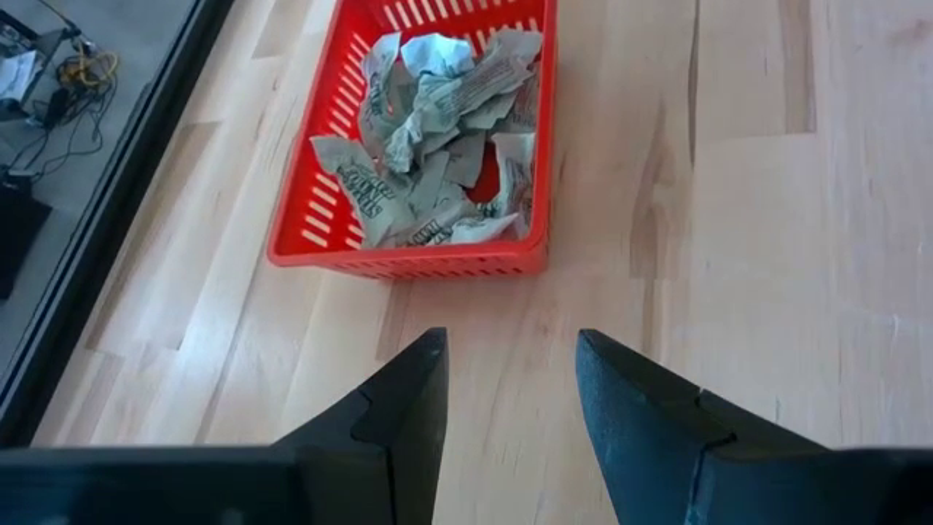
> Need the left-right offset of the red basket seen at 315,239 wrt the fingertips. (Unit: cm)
Left by 7.8 cm
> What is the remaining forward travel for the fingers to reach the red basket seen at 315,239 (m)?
0.101 m
